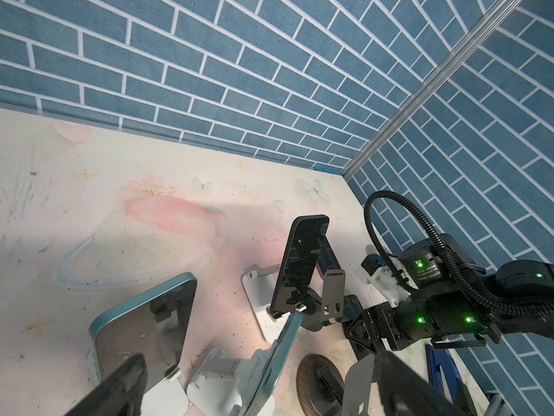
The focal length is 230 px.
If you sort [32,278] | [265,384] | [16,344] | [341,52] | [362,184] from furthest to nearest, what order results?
[362,184] > [341,52] > [32,278] > [16,344] > [265,384]

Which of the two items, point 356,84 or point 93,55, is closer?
point 93,55

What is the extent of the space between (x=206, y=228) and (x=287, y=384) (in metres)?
0.272

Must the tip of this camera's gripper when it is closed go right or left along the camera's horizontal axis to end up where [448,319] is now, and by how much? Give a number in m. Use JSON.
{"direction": "right", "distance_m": 0.224}

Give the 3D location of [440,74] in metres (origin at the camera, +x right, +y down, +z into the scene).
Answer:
(0.466, -0.354, 0.741)

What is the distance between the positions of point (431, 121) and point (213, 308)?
2.659ft

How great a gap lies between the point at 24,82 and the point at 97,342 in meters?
0.476

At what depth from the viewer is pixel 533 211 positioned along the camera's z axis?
23.59 inches

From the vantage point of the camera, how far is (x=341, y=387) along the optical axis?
0.342m

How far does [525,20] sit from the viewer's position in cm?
63.4

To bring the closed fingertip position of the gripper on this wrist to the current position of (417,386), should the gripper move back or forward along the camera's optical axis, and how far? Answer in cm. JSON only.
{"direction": "back", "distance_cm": 1.8}

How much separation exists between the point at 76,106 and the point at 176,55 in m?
0.207

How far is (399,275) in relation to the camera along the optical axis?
32.9cm

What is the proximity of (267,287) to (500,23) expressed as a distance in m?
0.838

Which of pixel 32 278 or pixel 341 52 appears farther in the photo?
pixel 341 52

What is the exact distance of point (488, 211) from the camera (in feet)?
2.168

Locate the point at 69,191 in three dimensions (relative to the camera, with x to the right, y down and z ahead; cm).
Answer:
(-30.9, -2.3, 32.6)

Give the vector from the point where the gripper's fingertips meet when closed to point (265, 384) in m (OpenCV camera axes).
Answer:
(-0.001, 0.062, 0.072)

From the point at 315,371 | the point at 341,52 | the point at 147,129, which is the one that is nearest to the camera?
the point at 315,371

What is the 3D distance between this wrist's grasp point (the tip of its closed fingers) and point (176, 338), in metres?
0.147

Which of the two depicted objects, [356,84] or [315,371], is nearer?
[315,371]

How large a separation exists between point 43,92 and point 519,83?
3.326ft

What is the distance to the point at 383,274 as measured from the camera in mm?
369

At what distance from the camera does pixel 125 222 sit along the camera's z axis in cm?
34.4

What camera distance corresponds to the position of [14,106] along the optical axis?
1.240ft

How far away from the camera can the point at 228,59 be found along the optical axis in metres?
0.475

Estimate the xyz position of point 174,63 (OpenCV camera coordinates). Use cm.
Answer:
(-19.3, -24.7, 44.0)
